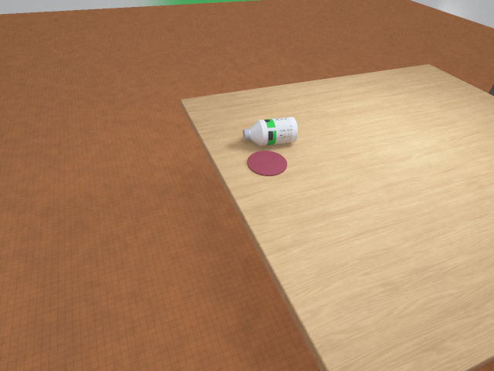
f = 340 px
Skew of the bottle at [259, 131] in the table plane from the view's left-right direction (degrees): 15
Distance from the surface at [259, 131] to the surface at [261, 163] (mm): 88
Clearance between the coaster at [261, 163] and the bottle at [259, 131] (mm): 15
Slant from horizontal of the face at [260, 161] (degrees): 0
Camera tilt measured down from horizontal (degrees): 41
